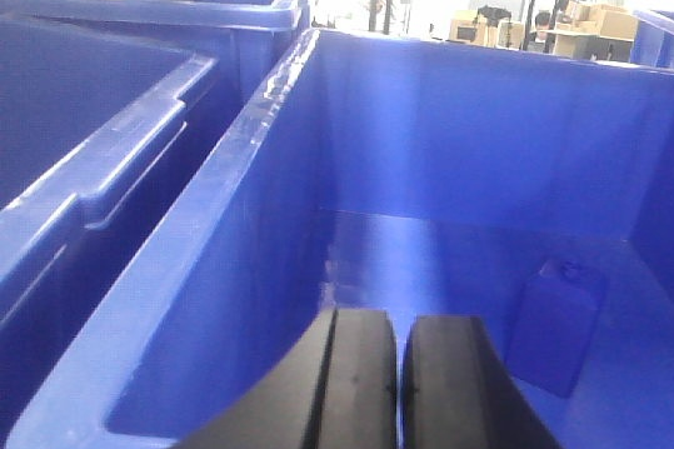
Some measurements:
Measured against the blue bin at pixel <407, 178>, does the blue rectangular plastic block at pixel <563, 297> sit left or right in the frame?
Right.

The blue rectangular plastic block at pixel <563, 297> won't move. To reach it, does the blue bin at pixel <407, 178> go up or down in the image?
Down.

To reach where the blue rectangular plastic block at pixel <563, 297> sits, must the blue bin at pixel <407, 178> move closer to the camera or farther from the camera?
Closer.

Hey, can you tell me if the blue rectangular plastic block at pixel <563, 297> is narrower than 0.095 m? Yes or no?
Yes.

